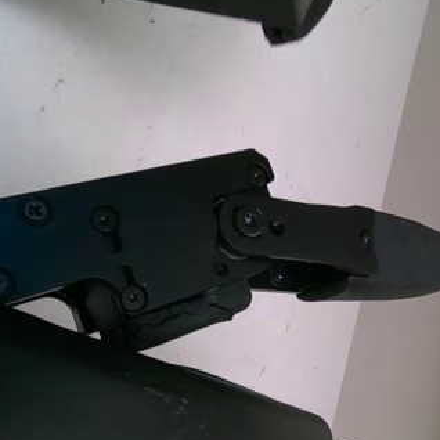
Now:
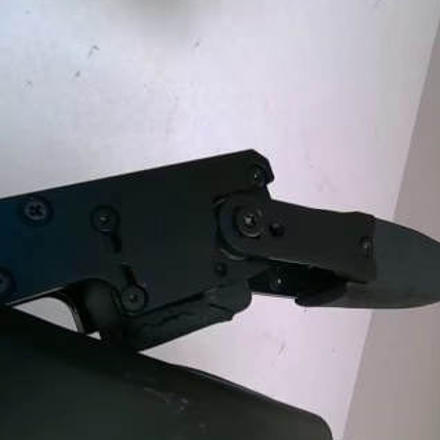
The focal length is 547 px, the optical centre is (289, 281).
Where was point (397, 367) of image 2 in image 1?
[382, 377]
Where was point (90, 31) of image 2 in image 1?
[55, 64]
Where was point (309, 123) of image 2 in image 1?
[288, 143]
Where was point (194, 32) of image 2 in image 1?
[166, 59]
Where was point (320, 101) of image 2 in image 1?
[299, 119]
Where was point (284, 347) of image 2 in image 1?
[265, 369]
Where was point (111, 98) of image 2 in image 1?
[79, 132]
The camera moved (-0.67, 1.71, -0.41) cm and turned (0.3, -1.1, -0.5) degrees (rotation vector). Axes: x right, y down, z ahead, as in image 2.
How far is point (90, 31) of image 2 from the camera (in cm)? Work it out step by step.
Same point in image 1: (55, 64)
Lens distortion: small
With the camera's turn undone = (55, 64) rotated by (-0.3, 1.1, 0.5) degrees = (70, 67)
Parallax in y = 67 - 31 = 36 px
Pixels from centre = 67 - 281 = -214 px
Depth = (focal length * move down - pixels from centre * move ahead) / parallax = (547 * 1.71 - (-214) * (-0.41)) / 36 = (935.37 - 87.74) / 36 = 847.63 / 36 = 23.5 cm
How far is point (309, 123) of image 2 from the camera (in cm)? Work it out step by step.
Same point in image 1: (288, 143)
Lens distortion: small
With the camera's turn undone = (288, 143) rotated by (-0.3, 1.1, 0.5) degrees = (300, 146)
Parallax in y = 146 - 123 = 23 px
Pixels from centre = 146 - 281 = -135 px
Depth = (focal length * move down - pixels from centre * move ahead) / parallax = (547 * 1.71 - (-135) * (-0.41)) / 23 = (935.37 - 55.35) / 23 = 880.02 / 23 = 38.3 cm
